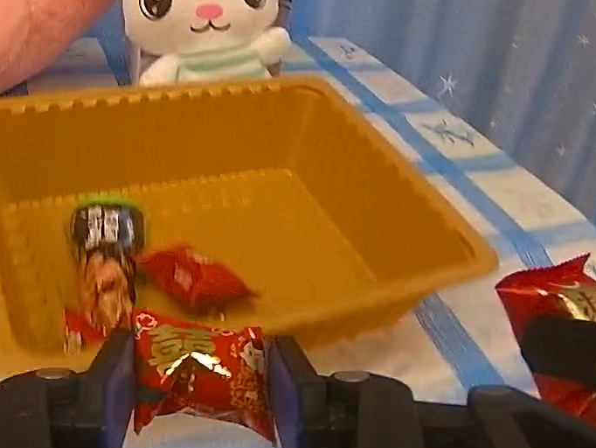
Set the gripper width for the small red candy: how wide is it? 31 millimetres
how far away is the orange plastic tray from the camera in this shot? 402 millimetres
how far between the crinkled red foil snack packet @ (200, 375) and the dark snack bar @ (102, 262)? 218 millimetres
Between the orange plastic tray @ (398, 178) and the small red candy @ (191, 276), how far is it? 150 millimetres
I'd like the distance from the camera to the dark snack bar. 350 millimetres
